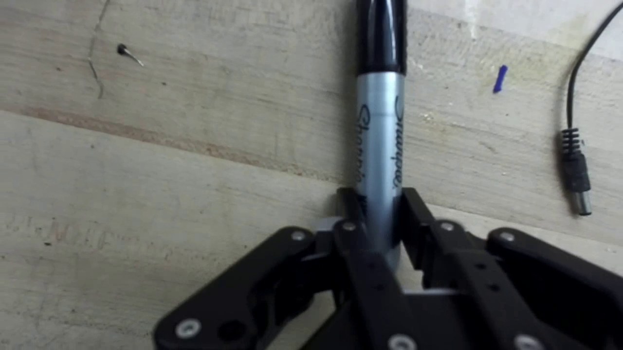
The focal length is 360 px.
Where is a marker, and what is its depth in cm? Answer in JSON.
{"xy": [381, 50], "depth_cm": 14.9}
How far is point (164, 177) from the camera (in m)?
0.168
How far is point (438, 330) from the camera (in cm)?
8.3
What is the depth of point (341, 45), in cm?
17.2
